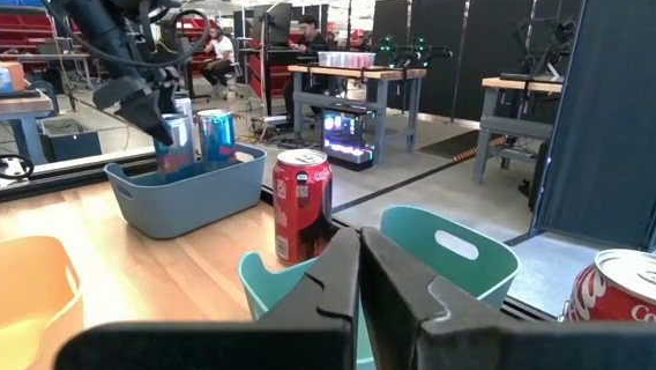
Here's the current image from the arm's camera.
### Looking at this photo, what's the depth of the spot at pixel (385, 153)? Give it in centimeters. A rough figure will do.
397 cm

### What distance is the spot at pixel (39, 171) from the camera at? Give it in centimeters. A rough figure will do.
67 cm

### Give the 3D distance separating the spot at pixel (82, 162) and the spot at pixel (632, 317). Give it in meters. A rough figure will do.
0.86 m

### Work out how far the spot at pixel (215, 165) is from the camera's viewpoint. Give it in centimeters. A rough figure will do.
53 cm

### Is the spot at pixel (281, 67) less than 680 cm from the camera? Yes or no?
Yes

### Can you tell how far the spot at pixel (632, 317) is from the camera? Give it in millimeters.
190 mm

